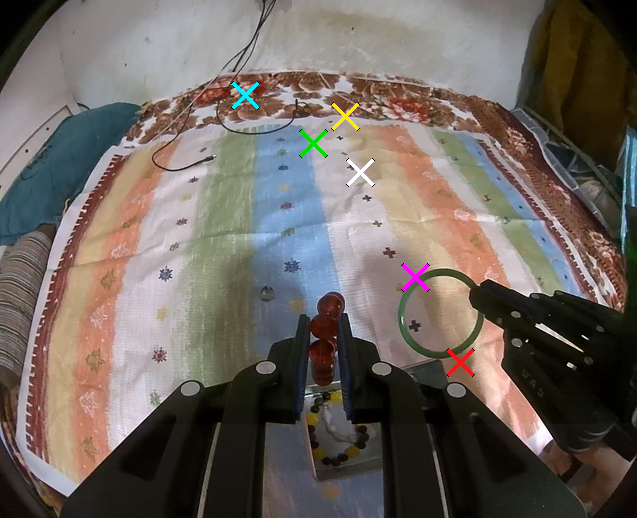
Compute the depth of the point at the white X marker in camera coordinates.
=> 0.471 m or so.
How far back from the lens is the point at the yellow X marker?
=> The depth is 0.626 m.
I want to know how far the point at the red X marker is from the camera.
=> About 0.264 m.
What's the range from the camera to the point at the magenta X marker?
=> The point at the magenta X marker sits about 0.334 m away.
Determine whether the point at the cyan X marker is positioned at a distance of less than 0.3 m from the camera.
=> no
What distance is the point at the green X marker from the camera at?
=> The depth is 0.522 m.
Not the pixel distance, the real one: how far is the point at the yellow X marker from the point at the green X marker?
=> It's about 0.204 m.
